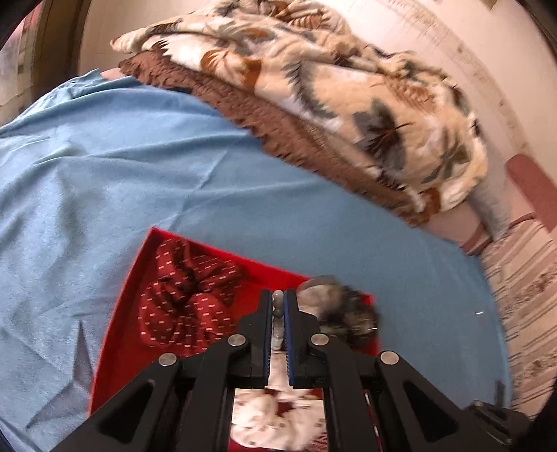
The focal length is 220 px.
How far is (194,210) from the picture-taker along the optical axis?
23.9cm

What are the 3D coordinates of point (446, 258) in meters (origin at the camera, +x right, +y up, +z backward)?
(0.457, -0.082, -0.480)

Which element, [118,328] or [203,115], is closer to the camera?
[118,328]

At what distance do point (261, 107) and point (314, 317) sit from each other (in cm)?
37.8

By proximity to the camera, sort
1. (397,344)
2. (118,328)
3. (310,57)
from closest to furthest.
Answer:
(118,328) < (397,344) < (310,57)

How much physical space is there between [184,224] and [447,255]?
63.8 cm

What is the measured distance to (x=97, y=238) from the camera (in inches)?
6.50

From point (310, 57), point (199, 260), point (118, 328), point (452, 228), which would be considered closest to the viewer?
point (118, 328)

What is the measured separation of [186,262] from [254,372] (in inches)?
4.58

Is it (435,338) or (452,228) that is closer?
(435,338)

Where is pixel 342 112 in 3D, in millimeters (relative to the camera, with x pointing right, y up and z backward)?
(105, 189, -327)

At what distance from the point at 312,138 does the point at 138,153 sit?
0.969 feet

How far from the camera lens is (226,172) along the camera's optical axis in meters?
0.305

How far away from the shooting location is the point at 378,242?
1.204 feet

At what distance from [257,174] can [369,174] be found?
22.8cm

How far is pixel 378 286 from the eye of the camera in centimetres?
29.5

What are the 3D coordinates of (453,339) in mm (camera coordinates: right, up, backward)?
(347, -217, -298)

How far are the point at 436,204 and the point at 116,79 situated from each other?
78.2 centimetres

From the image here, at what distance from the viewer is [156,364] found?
59 millimetres

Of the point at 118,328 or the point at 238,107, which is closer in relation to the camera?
the point at 118,328

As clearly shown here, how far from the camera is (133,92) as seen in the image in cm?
28.3

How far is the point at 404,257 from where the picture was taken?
379mm

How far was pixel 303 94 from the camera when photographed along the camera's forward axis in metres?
0.318
